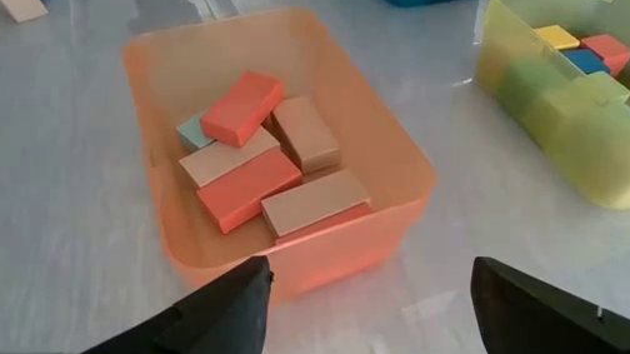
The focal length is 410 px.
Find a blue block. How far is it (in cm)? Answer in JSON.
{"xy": [593, 61], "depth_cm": 31.8}
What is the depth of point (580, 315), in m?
0.072
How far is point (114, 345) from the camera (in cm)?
6.1
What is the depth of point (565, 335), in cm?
7.0
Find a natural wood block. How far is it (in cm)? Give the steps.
Pixel: (211, 161)
Opposite edges: (189, 174), (267, 132)
Span in pixels = sqrt((267 - 189)**2 + (174 - 132)**2) = 89 px
True span ~ 5.7 cm
Depth = focal length * true span / span in pixels = 410 * 5.7 / 89 = 26.3 cm
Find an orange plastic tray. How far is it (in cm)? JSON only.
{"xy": [186, 61], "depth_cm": 27.2}
